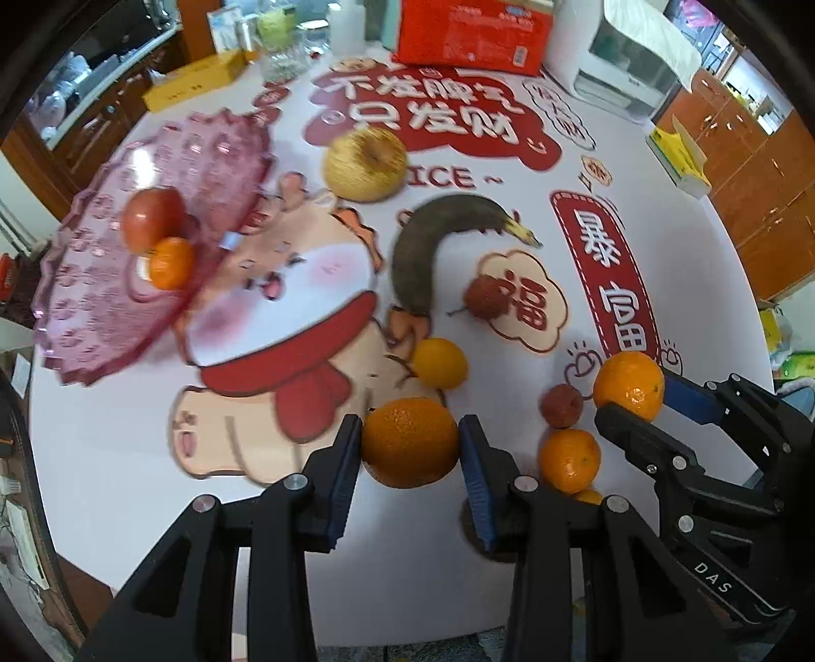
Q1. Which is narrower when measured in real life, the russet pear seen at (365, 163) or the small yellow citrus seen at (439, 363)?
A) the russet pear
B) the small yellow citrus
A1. B)

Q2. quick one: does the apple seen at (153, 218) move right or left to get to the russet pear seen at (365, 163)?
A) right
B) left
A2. A)

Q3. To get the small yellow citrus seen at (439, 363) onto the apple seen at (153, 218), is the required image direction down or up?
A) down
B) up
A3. B)

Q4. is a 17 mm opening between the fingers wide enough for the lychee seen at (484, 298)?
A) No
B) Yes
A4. A)

